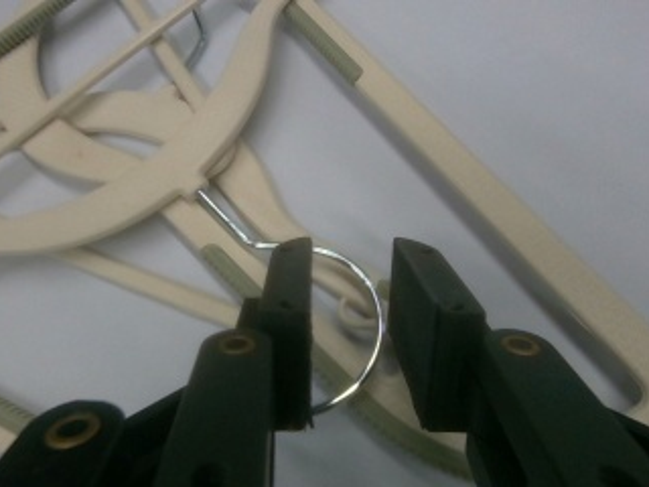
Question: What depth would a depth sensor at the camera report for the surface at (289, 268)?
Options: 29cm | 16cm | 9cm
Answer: 9cm

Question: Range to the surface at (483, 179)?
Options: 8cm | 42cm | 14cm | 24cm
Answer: 14cm

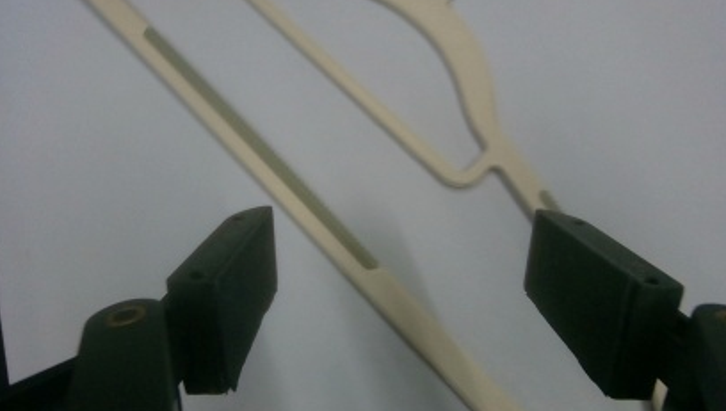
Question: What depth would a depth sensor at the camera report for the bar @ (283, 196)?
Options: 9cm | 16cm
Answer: 16cm

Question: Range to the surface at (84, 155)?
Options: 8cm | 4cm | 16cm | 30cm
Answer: 16cm

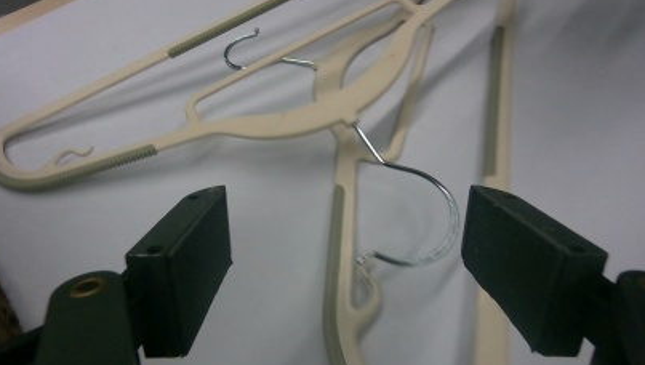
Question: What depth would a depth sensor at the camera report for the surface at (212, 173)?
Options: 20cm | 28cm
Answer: 20cm

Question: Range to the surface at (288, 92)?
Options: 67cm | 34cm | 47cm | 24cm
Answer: 24cm

